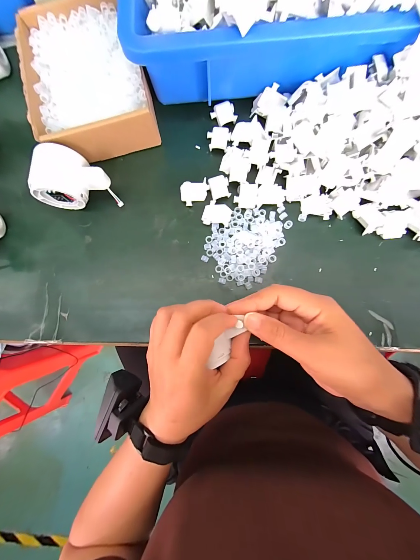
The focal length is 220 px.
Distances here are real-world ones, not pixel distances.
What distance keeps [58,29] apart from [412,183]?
446 mm

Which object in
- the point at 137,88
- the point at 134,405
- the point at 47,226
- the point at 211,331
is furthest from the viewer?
the point at 47,226

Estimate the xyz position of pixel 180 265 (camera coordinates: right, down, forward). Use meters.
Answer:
(-0.037, -0.018, 0.268)

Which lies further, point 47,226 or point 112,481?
point 47,226

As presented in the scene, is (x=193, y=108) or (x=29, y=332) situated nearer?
(x=29, y=332)

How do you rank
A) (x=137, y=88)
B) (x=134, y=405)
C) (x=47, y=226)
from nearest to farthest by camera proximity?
1. (x=134, y=405)
2. (x=137, y=88)
3. (x=47, y=226)

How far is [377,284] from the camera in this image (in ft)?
0.852

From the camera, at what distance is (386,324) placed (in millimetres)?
255

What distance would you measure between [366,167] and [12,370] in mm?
910

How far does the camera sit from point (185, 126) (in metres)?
0.284

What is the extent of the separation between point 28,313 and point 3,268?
0.075m

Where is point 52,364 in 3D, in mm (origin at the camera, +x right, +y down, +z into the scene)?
(-564, 303, 747)

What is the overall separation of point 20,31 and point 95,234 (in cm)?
24.2

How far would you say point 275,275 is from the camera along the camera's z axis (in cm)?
26.5

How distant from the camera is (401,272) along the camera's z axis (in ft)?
0.862

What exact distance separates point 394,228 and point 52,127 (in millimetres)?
409

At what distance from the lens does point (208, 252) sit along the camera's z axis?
0.870 ft

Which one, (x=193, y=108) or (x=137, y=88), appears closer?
(x=137, y=88)

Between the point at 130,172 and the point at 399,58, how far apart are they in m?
0.299

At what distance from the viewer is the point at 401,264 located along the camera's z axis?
0.264m

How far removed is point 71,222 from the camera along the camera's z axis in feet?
0.896

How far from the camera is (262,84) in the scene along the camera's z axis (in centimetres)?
26.9

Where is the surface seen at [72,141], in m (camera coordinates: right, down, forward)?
(-0.159, -0.158, 0.244)
